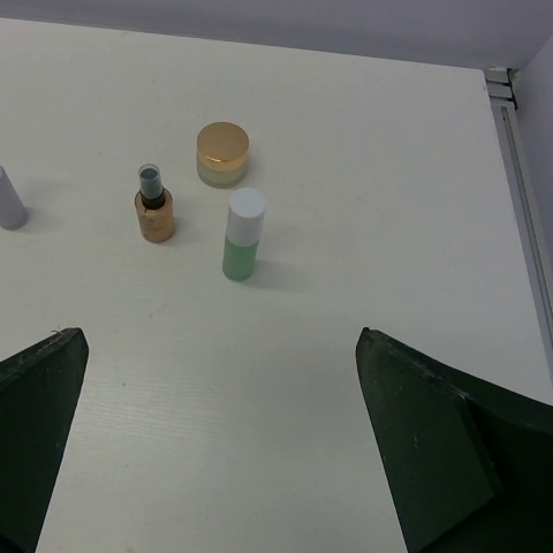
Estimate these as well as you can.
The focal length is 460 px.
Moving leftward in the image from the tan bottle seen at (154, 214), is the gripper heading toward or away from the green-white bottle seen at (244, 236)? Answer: Away from
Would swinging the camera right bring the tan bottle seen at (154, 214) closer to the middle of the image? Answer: No
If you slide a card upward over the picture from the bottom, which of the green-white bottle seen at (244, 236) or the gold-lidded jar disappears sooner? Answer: The green-white bottle
